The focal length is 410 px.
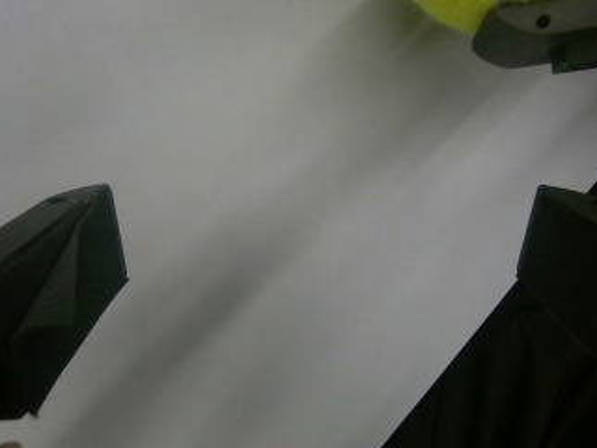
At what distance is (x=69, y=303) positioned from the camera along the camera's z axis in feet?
0.220

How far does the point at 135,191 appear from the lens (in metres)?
0.137

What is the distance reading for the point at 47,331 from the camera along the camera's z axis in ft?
0.202

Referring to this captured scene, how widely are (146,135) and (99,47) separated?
1.20 inches

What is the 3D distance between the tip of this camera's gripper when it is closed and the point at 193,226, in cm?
5.6

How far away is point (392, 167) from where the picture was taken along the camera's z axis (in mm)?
163

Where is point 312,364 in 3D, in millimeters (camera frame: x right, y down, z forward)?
(6, 55, 159)

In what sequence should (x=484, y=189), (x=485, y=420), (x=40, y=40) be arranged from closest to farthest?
1. (x=40, y=40)
2. (x=484, y=189)
3. (x=485, y=420)

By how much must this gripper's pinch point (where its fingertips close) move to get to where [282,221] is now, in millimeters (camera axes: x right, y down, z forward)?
(-12, 4, 44)

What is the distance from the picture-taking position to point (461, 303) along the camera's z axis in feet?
0.580

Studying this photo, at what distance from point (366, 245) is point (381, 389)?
0.201 feet

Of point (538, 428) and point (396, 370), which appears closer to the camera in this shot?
point (396, 370)

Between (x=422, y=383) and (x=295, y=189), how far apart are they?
10.1cm

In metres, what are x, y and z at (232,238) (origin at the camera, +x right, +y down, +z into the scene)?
(-0.024, 0.005, 0.147)

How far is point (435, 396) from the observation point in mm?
189

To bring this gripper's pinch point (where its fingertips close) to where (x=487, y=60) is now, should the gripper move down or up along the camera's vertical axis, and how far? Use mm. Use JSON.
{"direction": "up", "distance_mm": 39}

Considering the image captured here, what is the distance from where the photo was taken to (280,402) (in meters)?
0.156

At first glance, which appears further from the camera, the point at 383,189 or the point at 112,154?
the point at 383,189

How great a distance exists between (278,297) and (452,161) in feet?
0.303

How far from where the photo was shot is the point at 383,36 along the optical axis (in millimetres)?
158

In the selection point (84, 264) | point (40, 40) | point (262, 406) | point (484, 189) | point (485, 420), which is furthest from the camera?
point (485, 420)

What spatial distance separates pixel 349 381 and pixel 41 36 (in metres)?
0.163

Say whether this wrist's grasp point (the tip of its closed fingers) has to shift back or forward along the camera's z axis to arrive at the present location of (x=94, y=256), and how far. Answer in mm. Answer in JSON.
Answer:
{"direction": "back", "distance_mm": 34}

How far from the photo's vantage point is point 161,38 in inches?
5.34

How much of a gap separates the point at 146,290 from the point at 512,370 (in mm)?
186

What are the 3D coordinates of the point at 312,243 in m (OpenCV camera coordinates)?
(0.005, 0.008, 0.156)

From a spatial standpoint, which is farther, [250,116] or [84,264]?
[250,116]
